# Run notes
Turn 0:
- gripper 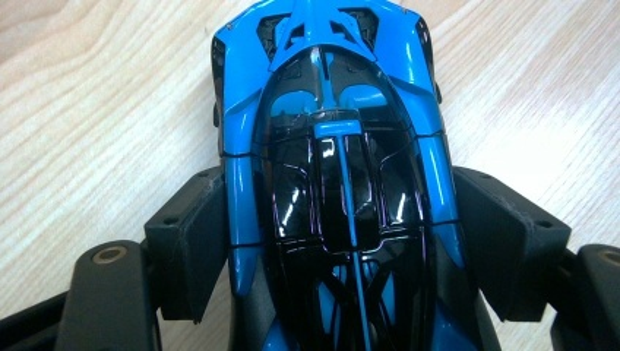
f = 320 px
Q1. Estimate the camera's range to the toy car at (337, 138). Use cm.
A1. 7.9

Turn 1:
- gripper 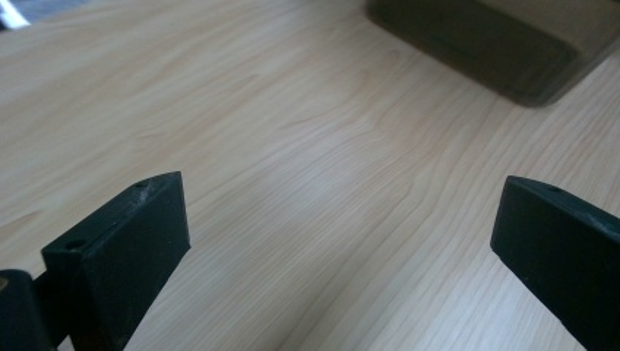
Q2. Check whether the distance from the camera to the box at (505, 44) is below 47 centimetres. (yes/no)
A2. yes

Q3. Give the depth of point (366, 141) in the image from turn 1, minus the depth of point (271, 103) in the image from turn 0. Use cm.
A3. 14.8

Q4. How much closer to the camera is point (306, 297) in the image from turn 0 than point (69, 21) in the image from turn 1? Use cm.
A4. 21.9

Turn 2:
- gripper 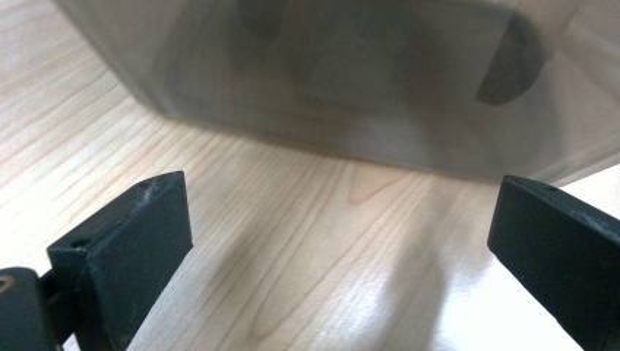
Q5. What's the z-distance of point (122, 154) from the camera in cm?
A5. 12.9

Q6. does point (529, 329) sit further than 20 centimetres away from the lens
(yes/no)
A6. no

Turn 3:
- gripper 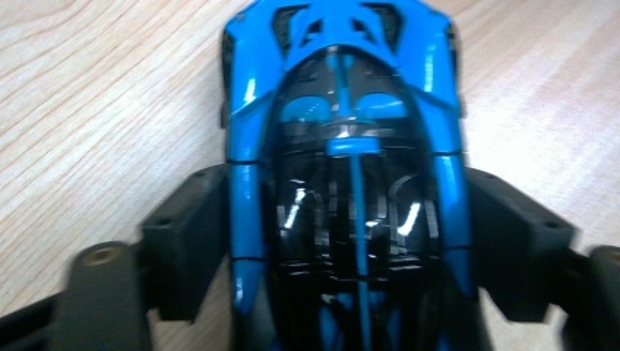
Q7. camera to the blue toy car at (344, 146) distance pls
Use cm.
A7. 7.2

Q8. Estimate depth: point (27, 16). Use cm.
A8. 11.6

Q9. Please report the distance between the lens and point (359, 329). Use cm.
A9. 6.9

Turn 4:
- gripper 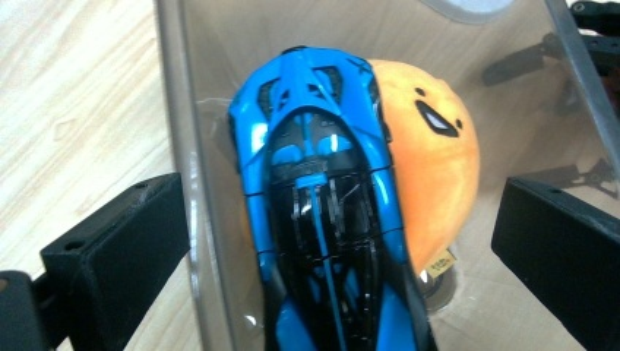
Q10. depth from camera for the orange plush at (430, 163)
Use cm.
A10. 15.3

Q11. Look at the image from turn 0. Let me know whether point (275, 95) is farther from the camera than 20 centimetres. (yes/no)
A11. no

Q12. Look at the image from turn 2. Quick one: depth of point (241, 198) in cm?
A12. 12.3

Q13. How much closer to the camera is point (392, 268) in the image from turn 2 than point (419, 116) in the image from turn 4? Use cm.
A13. 4.2

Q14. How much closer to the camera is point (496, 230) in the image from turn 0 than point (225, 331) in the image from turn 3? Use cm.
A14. 2.9

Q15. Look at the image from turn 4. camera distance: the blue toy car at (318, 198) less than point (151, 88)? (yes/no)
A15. yes

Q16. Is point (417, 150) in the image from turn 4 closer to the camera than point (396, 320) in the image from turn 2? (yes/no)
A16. no

